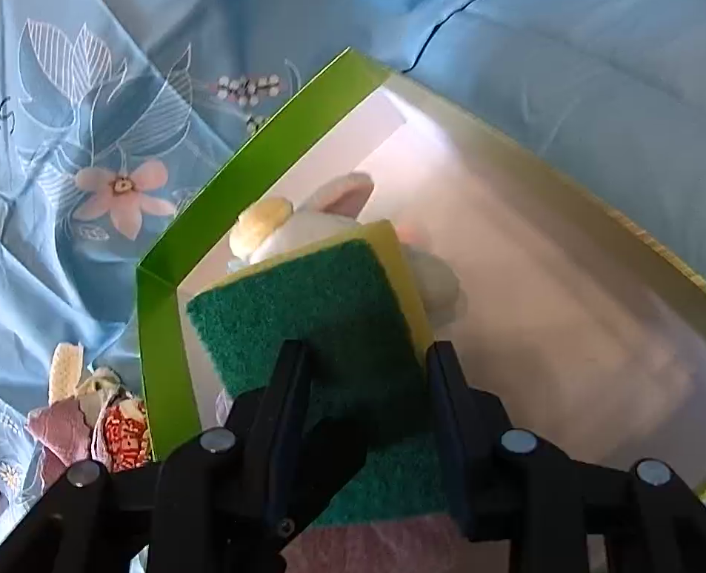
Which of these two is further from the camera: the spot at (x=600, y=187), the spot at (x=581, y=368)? the spot at (x=600, y=187)
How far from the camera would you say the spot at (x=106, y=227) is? Maybe 36.2 cm.
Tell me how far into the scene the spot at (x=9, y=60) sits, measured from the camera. 26.8 cm from the camera.
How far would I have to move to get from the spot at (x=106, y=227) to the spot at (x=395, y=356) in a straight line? Around 34.2 cm.
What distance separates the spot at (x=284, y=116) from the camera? The camera is 25.9 cm from the spot at (x=284, y=116).
